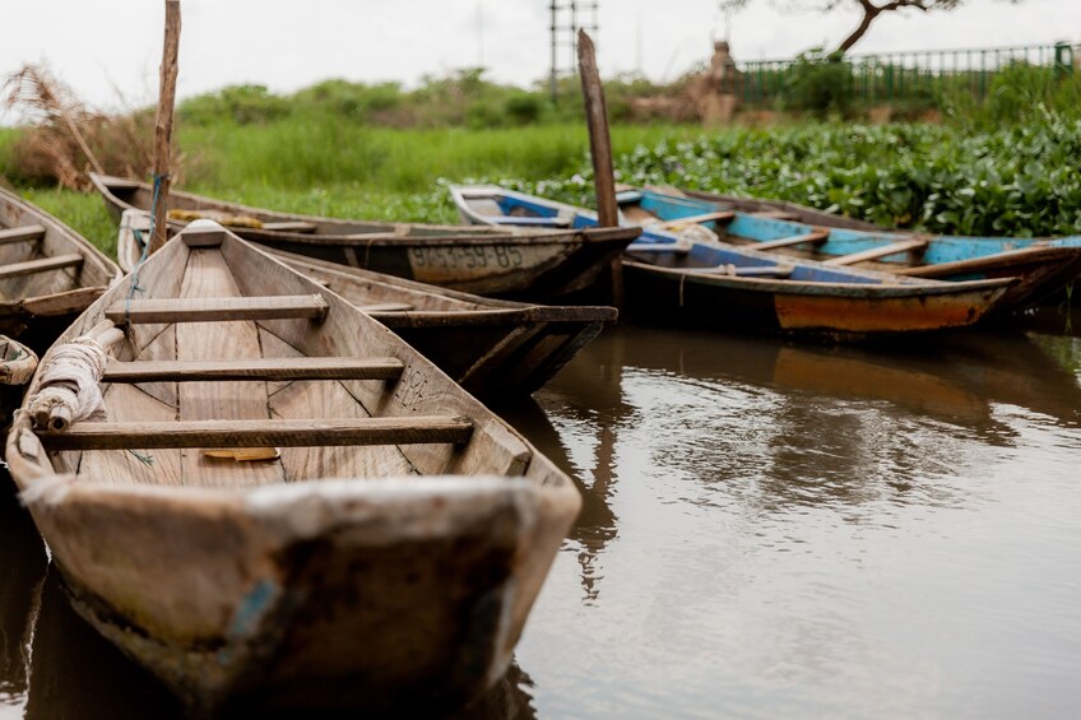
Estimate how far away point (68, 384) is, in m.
3.160
